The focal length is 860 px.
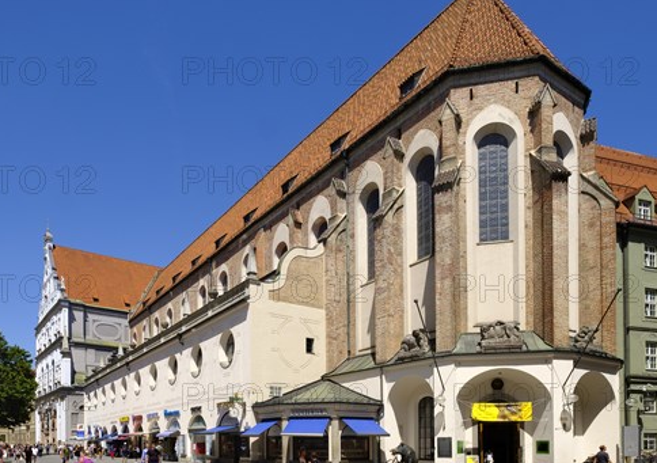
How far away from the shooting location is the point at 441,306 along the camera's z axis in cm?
3717

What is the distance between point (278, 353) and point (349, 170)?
431 inches

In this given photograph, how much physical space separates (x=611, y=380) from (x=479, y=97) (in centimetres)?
1374

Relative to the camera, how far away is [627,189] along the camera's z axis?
52.7 metres

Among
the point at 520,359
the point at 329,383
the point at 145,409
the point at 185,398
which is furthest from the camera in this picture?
the point at 145,409

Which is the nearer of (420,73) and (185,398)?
(420,73)

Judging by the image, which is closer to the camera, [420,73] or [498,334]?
[498,334]

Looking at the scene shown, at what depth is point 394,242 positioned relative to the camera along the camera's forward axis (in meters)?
41.1

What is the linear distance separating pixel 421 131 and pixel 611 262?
10713mm

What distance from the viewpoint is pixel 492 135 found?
38.7m

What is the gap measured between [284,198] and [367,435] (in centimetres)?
2140

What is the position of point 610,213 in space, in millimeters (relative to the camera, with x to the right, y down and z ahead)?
(13043, -817, 40025)

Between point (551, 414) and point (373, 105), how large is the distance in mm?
22590

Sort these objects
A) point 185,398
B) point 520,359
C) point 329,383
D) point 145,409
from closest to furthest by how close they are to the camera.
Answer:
point 520,359, point 329,383, point 185,398, point 145,409

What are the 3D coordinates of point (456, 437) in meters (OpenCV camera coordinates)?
(5.27, 8.48, 35.43)

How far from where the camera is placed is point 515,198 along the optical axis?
37635 millimetres

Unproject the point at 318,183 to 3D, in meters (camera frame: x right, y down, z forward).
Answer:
(-0.62, -2.88, 52.09)

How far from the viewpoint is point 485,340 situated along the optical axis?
117ft

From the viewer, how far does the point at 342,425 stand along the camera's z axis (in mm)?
39352

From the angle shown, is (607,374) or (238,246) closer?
(607,374)

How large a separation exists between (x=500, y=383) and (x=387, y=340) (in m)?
5.91

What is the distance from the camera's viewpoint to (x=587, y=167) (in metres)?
40.5

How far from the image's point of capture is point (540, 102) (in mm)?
37216
